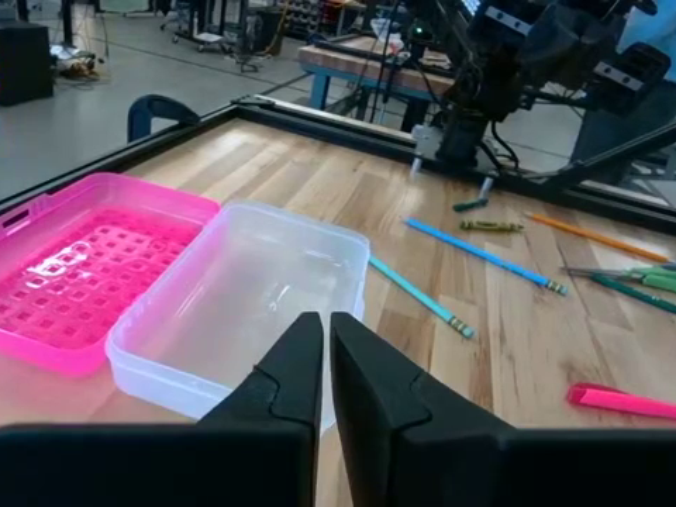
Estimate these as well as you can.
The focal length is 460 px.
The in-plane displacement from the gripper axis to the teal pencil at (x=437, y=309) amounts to 11.6 centimeters right and 12.0 centimeters down.
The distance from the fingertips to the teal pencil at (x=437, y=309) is 30.7 centimeters.
